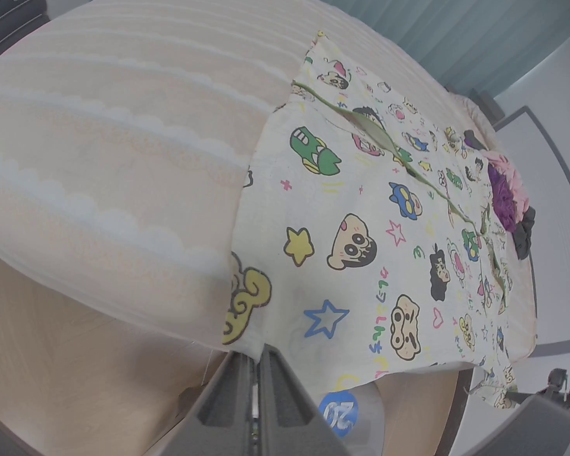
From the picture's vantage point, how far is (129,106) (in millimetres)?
119

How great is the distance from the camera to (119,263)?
9.3cm

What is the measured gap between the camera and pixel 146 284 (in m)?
0.099

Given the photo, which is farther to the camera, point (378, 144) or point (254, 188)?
point (378, 144)

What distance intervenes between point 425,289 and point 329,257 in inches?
4.38

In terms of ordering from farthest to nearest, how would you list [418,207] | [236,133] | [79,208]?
[418,207], [236,133], [79,208]

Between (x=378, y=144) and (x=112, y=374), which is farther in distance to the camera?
(x=112, y=374)

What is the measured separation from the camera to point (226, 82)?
6.74 inches

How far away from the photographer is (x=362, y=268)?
140 millimetres

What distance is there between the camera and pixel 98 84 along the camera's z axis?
11.5 centimetres

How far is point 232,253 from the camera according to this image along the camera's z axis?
0.371ft

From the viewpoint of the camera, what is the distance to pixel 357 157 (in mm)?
180

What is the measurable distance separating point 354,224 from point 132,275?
0.154m

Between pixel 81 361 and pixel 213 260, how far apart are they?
0.551 metres

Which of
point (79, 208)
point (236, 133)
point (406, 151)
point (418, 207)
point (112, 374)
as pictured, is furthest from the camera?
point (112, 374)

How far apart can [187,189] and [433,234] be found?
0.775ft

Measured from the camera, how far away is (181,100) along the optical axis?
14.1 cm

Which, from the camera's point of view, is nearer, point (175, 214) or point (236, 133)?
point (175, 214)

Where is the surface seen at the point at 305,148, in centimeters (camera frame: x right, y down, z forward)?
(1.7, -6.1, 15.2)

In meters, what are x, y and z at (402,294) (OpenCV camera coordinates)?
(0.096, 0.051, 0.148)

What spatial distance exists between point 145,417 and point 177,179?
58.8cm

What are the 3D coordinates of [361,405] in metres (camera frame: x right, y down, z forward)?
(0.154, 0.321, 0.284)

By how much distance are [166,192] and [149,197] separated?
11 mm
